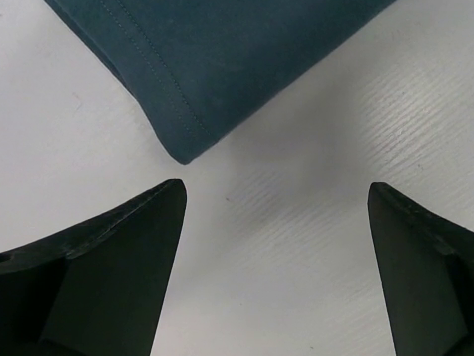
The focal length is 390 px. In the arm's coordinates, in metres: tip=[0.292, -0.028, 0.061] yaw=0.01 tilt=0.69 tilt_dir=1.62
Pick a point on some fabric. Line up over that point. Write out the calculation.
Fabric: at (209, 1)
Going straight down, the gripper lands at: (282, 161)
Offset right in the picture: about -0.033 m
Offset up in the picture: about 0.074 m
Picture right, in the arm's axes = (cos(yaw), sin(yaw)) = (cos(0.01), sin(0.01)) = (1.000, 0.010)
Picture up, in the arm's axes = (-sin(yaw), cos(yaw)) = (-0.010, 1.000)
Move = offset right * picture right + offset up * picture up = -0.033 * (1.000, 0.010) + 0.074 * (-0.010, 1.000) = (-0.034, 0.074) m
Target = tip + move = (0.292, -0.028) + (-0.034, 0.074) = (0.258, 0.046) m
Distance to move = sqrt((-0.034)^2 + 0.074^2) = 0.081 m
Lined up to begin with (within 0.02 m)? 0.081 >= 0.02, so no
